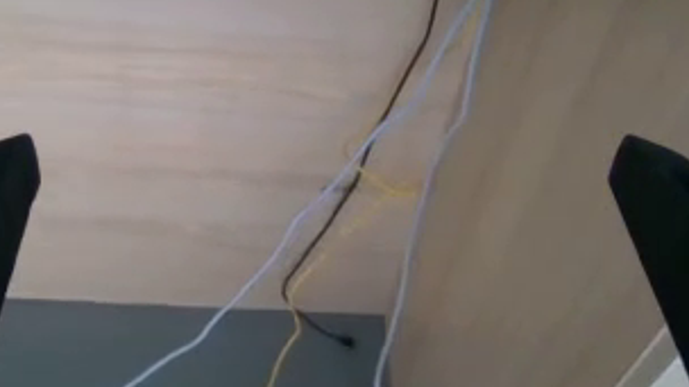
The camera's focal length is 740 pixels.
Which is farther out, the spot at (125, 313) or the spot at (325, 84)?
The spot at (125, 313).
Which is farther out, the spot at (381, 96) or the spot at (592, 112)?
The spot at (381, 96).
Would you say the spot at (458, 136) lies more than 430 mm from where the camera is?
Yes.
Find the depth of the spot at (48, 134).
998 mm.
